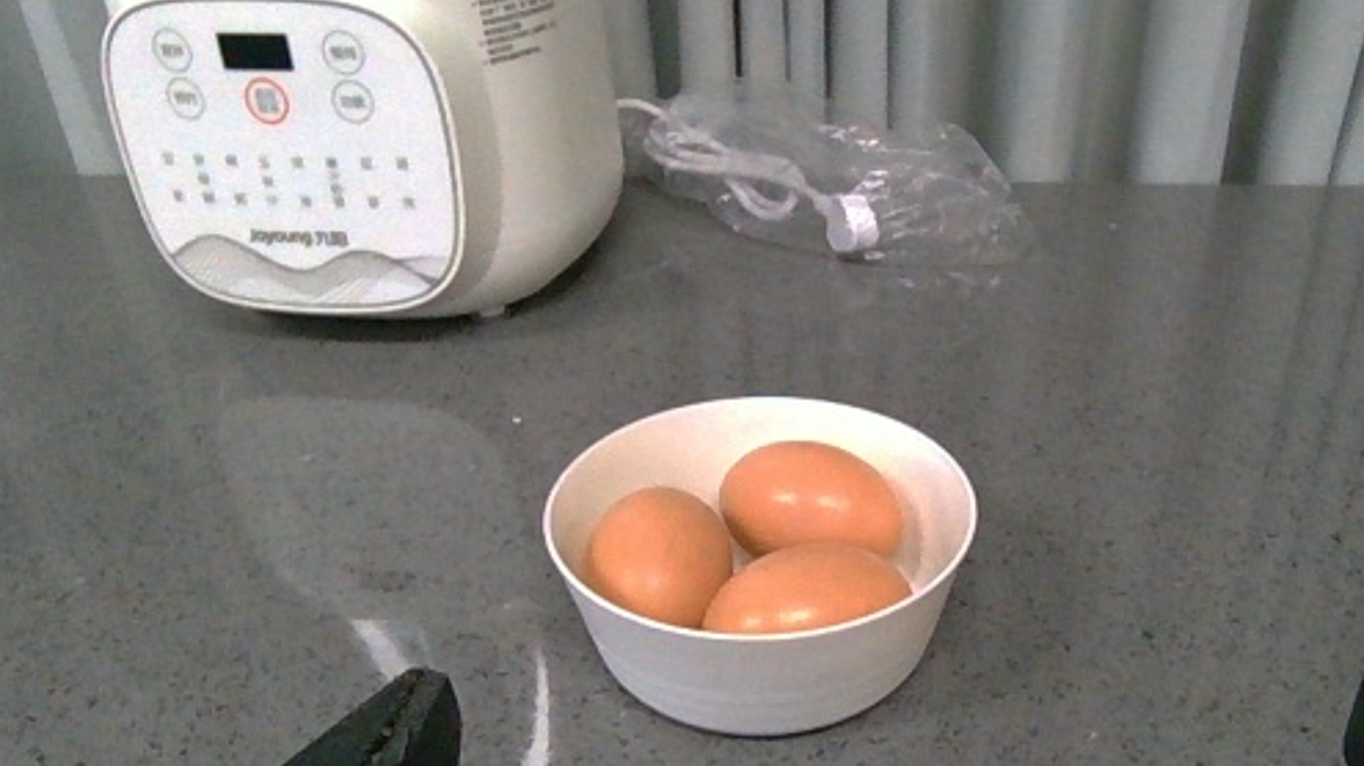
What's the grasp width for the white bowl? 0.110 metres.
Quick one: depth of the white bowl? 0.271 metres.
